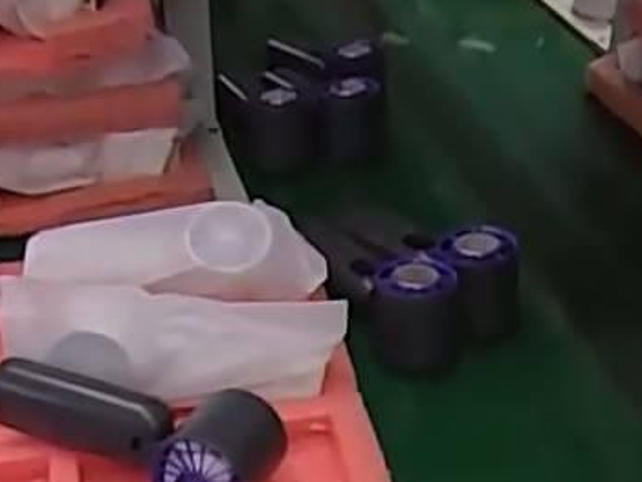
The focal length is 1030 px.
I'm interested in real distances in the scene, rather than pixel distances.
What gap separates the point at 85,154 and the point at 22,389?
274 millimetres

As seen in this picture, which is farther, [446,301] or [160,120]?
[160,120]

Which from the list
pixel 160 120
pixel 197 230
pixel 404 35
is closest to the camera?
pixel 197 230

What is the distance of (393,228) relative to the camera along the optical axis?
74.4 cm

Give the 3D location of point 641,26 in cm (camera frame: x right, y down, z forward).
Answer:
(30.3, -20.2, 98.6)

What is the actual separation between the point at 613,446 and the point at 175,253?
0.410 m

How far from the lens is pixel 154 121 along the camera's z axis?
781mm

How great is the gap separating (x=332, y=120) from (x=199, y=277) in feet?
0.948

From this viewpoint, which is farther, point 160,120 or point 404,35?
point 404,35

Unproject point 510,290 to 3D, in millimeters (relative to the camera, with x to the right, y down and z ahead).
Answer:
(126, 33, 680)

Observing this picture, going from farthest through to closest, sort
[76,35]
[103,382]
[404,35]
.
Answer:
[404,35]
[76,35]
[103,382]

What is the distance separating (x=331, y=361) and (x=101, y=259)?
0.523 feet

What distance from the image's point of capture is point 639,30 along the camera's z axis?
981 millimetres

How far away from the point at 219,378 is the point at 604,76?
583mm

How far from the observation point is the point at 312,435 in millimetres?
580

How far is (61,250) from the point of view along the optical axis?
0.640m

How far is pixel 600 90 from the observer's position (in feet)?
3.264

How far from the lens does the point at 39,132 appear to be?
2.491ft

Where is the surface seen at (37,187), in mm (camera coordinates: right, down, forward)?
(-213, -40, 780)

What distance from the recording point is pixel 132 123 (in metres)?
0.776

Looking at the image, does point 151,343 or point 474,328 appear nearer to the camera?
point 151,343

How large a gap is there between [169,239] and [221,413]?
0.143m

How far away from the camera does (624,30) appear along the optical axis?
1.027m
